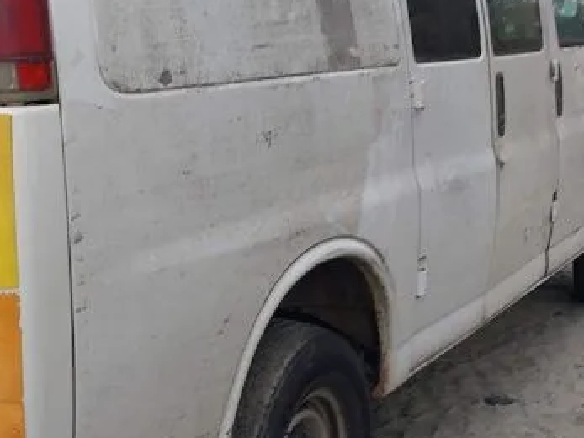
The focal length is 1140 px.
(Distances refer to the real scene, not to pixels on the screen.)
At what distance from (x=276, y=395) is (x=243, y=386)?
0.38 ft

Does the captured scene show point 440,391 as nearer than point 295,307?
No

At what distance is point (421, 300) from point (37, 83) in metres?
1.93

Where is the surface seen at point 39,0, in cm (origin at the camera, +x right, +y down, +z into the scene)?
(-50, -43, 221)

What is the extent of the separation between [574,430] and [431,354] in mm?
1151

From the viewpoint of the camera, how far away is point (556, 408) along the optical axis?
5.12 meters

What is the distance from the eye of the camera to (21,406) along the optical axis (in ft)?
7.30

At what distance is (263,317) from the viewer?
292cm

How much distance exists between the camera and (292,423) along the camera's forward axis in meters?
3.16

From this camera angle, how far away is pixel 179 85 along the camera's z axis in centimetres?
258

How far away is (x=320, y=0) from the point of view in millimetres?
3196

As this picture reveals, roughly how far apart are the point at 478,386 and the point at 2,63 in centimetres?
362

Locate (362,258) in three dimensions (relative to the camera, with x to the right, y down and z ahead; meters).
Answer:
(0.20, 0.11, 3.40)

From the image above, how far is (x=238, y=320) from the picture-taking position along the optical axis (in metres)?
2.83

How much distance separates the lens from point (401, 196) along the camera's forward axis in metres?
3.60

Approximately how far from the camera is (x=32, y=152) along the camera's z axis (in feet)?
7.15

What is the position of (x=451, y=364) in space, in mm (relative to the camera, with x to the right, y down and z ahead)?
(747, 688, 5628)

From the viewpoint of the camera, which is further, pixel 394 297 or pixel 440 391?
pixel 440 391

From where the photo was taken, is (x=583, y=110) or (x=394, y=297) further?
(x=583, y=110)

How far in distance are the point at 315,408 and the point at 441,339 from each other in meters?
0.82

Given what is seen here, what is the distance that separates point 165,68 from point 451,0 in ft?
5.85
